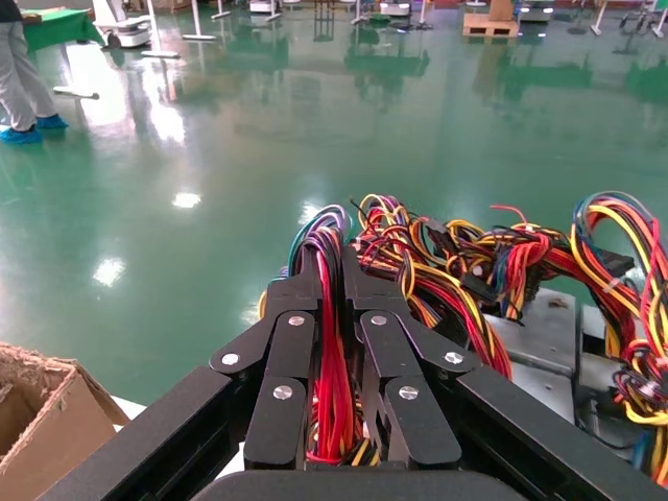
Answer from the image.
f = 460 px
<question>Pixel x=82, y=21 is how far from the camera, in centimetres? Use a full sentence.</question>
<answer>Along the camera's viewing axis, pixel x=82, y=21 is 369 centimetres out.</answer>
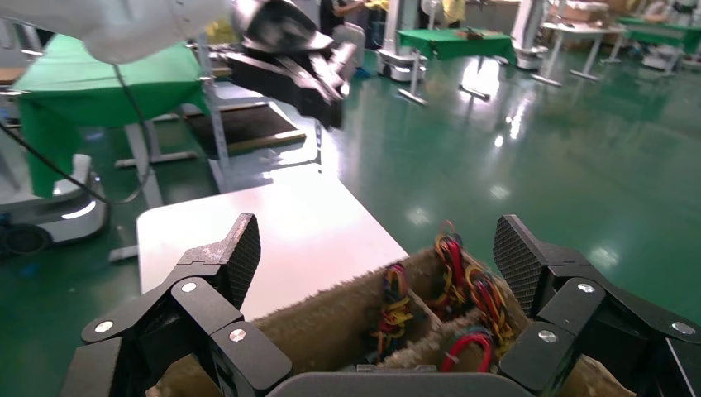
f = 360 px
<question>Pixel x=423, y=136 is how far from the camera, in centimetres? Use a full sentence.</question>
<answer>Along the camera's viewing axis, pixel x=423, y=136 is 324 centimetres out.</answer>
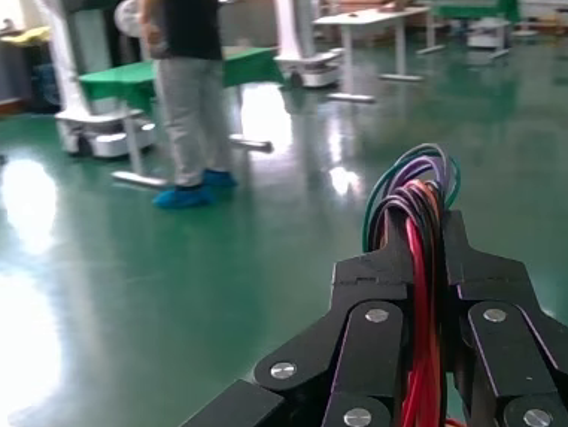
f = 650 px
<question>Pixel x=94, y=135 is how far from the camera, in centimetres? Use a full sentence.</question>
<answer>Along the camera's viewing axis, pixel x=94, y=135 is 473 centimetres out.</answer>
